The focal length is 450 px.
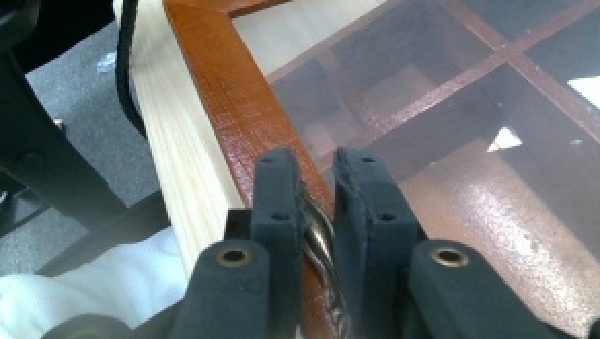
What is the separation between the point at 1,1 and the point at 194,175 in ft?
0.64

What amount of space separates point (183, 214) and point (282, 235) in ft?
0.72

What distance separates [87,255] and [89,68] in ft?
4.67

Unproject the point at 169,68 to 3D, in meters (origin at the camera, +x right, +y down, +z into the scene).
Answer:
(-0.108, -0.083, 0.360)

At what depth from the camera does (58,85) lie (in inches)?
67.02

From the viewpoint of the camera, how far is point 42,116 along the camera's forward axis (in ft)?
1.36

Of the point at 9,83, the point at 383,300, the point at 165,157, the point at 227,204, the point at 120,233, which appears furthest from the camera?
the point at 120,233

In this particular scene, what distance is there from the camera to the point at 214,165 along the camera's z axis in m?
0.30

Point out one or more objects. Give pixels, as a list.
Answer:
- small metal handle [323,243]

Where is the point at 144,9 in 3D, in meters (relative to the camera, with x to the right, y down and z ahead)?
(-0.149, -0.154, 0.416)

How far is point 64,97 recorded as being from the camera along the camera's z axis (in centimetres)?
164.8

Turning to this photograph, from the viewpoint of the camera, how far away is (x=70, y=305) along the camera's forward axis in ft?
1.14

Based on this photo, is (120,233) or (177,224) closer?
(177,224)

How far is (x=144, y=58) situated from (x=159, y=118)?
0.07m

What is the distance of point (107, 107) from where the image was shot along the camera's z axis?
1.52 meters

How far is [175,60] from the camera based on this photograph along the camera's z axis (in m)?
0.36

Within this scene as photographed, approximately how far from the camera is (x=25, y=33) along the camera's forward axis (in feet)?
1.03

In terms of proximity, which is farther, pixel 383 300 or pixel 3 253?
pixel 3 253
